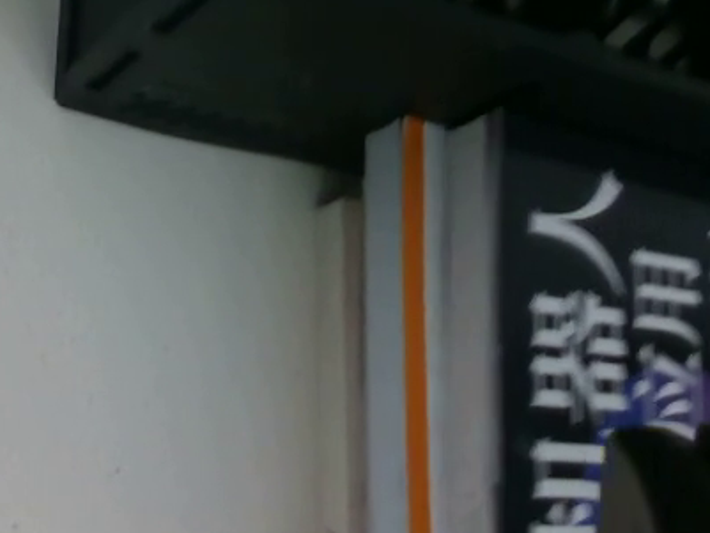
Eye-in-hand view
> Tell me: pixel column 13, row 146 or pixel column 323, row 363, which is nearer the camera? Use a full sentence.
From the camera's viewpoint, the closer of pixel column 13, row 146 and pixel column 323, row 363 is pixel column 13, row 146.
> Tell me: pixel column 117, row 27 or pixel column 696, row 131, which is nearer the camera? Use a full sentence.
From the camera's viewpoint, the closer of pixel column 117, row 27 and pixel column 696, row 131 is pixel column 117, row 27.
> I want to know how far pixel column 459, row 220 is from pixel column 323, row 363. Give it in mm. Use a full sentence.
Pixel column 459, row 220 and pixel column 323, row 363 sit about 66 mm from each other.
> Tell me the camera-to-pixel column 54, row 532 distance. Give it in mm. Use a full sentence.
Pixel column 54, row 532 has a depth from the camera of 256 mm.
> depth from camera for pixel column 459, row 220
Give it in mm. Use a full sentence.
The camera sees pixel column 459, row 220 at a depth of 277 mm.
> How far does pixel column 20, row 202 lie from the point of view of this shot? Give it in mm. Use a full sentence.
Pixel column 20, row 202 lies at roughly 266 mm from the camera.
